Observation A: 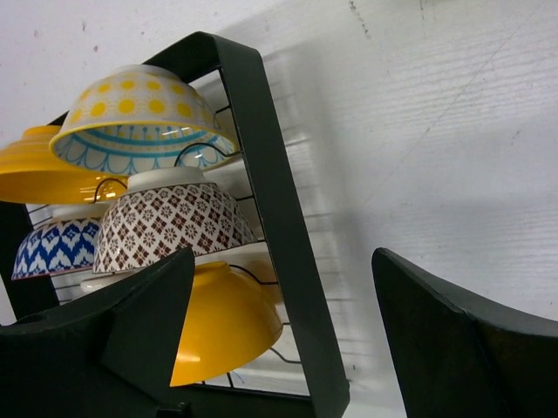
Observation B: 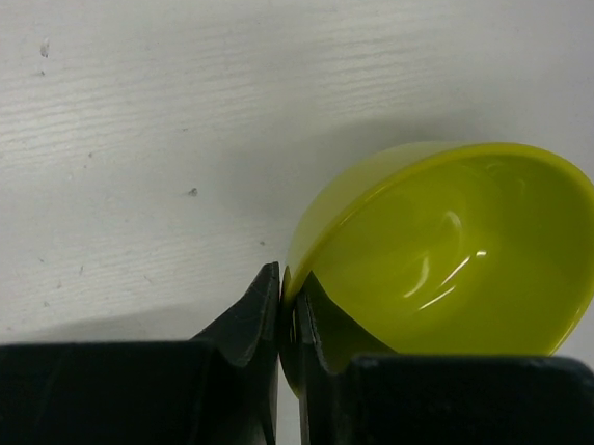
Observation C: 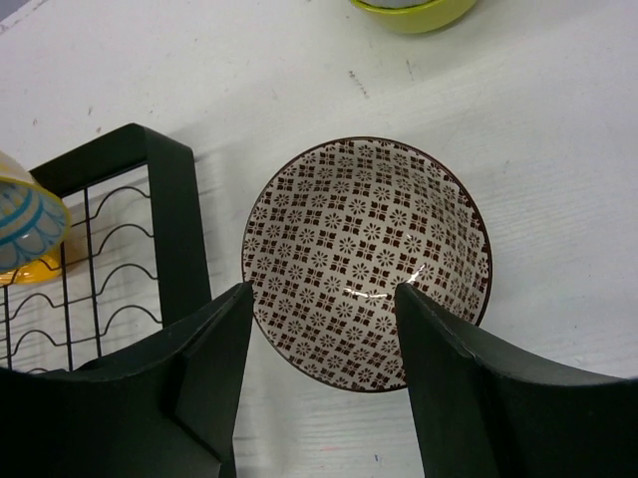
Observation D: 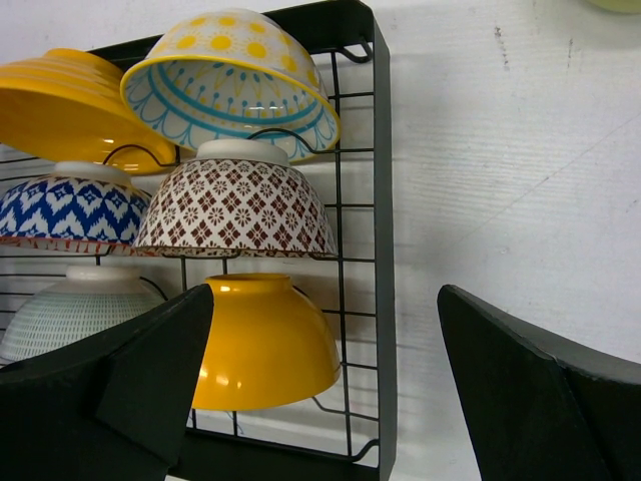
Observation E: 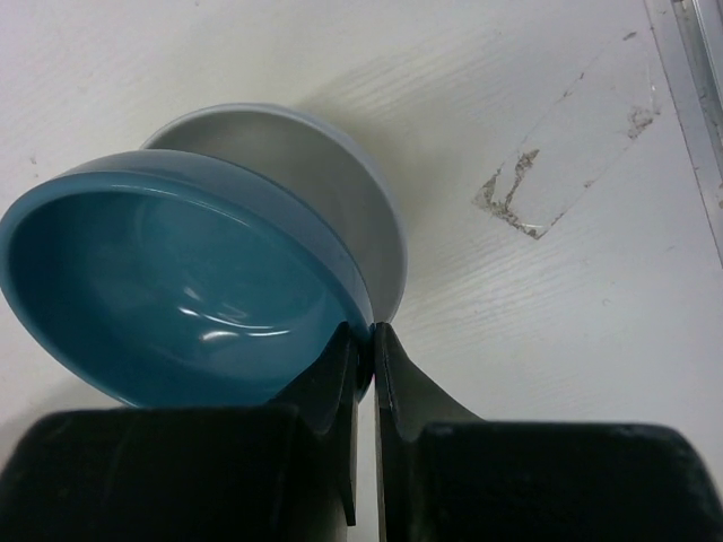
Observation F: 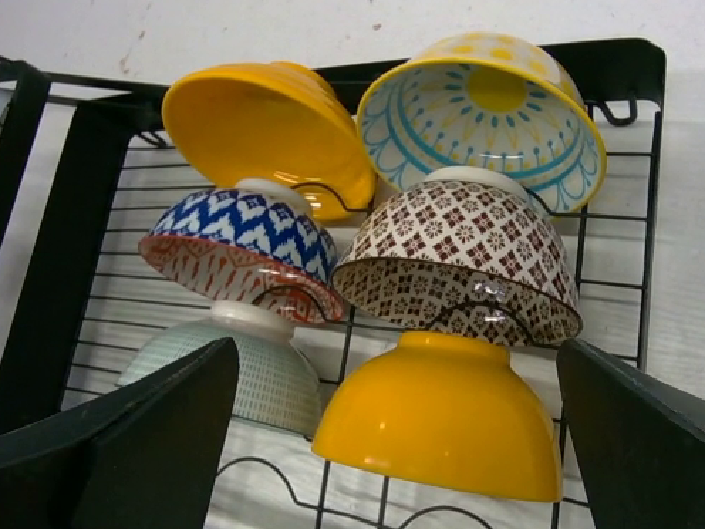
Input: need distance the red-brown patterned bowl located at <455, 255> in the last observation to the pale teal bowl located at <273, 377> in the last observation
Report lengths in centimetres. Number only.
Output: 11.7
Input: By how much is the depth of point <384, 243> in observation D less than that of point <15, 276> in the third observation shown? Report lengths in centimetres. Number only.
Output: 15.6
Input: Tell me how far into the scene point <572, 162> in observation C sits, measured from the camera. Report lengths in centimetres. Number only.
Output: 22.9
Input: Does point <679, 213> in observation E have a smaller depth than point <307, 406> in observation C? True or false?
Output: True.
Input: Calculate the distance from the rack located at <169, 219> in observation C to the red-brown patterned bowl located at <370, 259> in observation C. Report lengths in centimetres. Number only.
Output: 14.5
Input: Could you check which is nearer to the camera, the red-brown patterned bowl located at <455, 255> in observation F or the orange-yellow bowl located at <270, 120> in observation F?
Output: red-brown patterned bowl
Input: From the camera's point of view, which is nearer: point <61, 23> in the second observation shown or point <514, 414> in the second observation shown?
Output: point <514, 414> in the second observation shown
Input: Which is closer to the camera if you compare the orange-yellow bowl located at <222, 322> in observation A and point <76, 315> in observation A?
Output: point <76, 315> in observation A
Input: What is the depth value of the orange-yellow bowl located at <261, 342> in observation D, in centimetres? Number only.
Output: 19.5
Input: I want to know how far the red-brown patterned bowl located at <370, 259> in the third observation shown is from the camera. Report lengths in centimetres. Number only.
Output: 21.5
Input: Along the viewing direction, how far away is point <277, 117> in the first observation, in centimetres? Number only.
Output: 24.2
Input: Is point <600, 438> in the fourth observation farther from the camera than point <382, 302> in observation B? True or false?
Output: False.
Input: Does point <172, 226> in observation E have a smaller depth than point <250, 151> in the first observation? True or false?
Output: True.
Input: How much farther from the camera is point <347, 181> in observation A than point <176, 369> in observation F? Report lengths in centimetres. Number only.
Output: 13.1
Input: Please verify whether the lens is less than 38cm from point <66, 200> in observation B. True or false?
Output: True.
